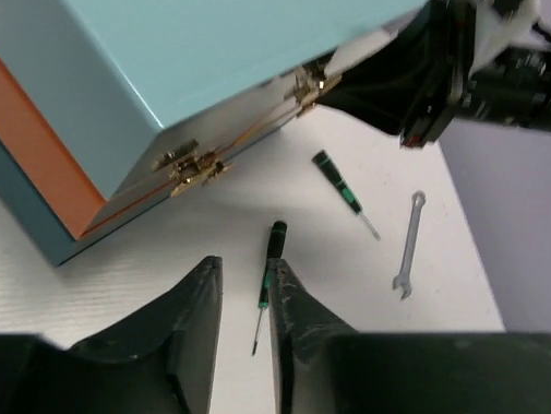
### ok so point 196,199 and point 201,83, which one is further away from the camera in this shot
Point 196,199.

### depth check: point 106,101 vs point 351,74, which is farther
Point 351,74.

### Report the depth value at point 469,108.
11.8 inches.

